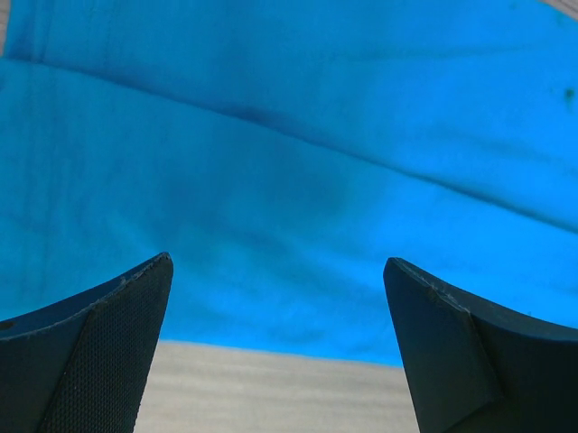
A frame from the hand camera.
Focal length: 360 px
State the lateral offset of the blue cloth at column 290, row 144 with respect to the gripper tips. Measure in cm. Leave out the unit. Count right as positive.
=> 0.4
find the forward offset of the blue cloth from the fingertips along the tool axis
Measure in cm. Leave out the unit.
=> 5.1
